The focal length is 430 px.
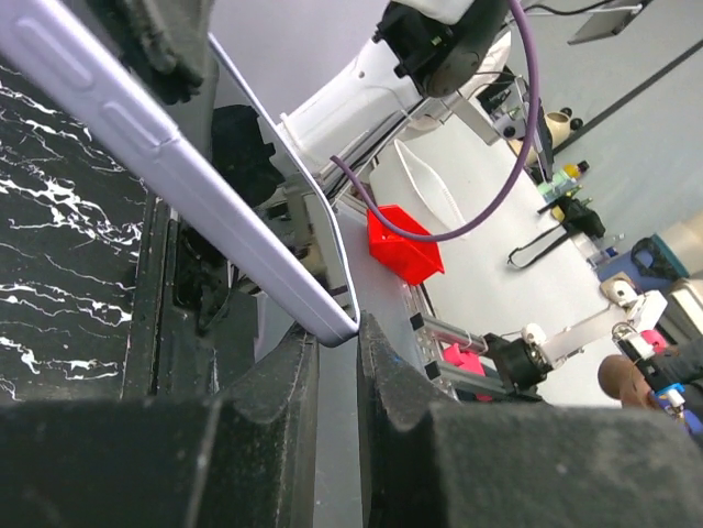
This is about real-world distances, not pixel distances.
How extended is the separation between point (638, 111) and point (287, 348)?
3079 mm

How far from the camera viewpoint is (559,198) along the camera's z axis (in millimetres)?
2382

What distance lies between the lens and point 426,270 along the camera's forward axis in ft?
3.043

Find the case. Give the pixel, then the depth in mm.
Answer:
(132, 121), 74 mm

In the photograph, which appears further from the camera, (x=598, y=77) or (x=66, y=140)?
(x=598, y=77)

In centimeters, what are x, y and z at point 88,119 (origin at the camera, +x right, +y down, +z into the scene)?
(-4.3, -2.5, 7.2)

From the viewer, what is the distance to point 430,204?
48.69 inches

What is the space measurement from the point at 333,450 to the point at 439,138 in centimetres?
270.6

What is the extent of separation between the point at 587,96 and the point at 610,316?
2.315 m

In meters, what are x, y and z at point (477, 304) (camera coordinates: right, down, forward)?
(0.750, 0.205, 2.409)

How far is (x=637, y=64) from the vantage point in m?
2.545

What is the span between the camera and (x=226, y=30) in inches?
24.41

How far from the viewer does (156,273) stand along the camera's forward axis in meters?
0.496

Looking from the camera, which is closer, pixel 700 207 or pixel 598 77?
pixel 700 207

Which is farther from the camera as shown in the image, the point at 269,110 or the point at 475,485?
the point at 269,110

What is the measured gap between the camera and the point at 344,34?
658mm

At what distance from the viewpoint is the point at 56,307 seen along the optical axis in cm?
39.4

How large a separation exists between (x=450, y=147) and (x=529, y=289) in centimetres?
110.9
